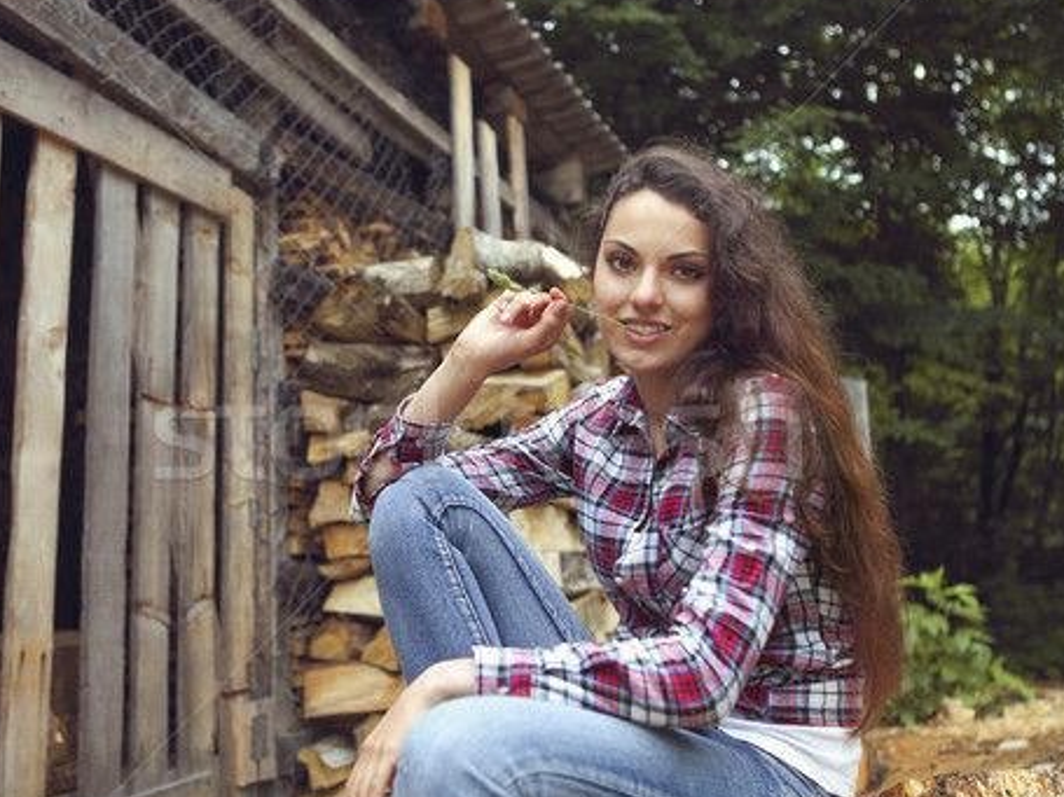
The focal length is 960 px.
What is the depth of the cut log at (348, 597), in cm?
329.1
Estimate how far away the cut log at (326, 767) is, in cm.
321.5
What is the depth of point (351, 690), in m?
3.22
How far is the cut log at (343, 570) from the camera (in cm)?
330.7
